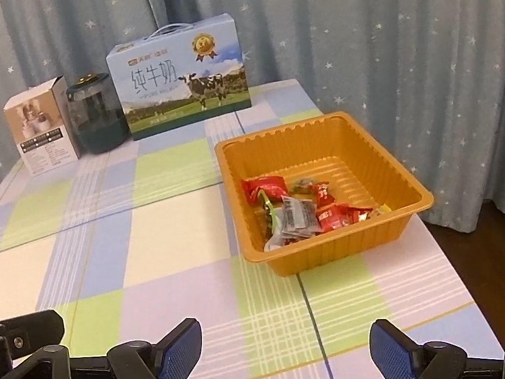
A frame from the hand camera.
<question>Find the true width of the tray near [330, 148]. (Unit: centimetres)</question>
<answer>approximately 21.7 centimetres</answer>
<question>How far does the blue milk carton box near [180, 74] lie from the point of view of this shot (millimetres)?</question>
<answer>approximately 720 millimetres</answer>
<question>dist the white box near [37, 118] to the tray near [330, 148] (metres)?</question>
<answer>approximately 0.628 metres</answer>
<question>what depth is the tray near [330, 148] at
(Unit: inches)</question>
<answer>approximately 23.6 inches</answer>
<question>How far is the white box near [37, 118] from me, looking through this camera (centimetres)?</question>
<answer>approximately 67.4 centimetres</answer>
